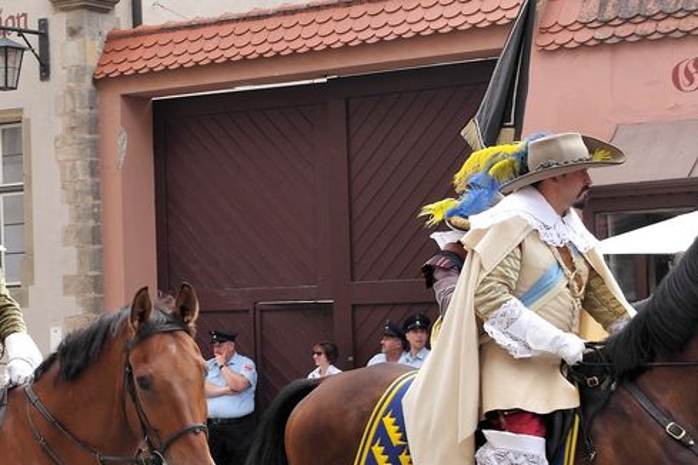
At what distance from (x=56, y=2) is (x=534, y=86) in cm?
506

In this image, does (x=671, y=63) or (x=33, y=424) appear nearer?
(x=33, y=424)

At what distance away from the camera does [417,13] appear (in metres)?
14.9

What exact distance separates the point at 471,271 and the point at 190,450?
1479mm

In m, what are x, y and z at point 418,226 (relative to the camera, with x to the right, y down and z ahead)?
(0.62, -0.06, 15.82)

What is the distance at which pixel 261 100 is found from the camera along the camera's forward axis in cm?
1657

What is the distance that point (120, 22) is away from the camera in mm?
17175

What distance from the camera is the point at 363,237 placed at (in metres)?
16.1

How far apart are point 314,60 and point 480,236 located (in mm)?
8727

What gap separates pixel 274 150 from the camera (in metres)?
16.6

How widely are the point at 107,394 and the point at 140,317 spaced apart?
0.35 m

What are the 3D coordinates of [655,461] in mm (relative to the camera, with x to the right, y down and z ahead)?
(1138, 851, 6608)

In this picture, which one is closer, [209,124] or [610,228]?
[610,228]

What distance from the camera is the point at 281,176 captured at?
16510 mm

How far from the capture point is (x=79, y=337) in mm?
6656

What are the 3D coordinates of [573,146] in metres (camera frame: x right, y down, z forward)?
(0.88, -0.34, 7.02)

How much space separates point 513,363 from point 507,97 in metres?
6.42

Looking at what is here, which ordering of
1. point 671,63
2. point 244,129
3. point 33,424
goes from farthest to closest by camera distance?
1. point 244,129
2. point 671,63
3. point 33,424

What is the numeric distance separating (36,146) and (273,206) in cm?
243

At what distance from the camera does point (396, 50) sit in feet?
49.5

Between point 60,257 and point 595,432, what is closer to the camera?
point 595,432

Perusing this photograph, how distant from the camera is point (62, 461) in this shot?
6520 millimetres

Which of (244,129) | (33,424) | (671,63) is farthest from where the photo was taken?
(244,129)
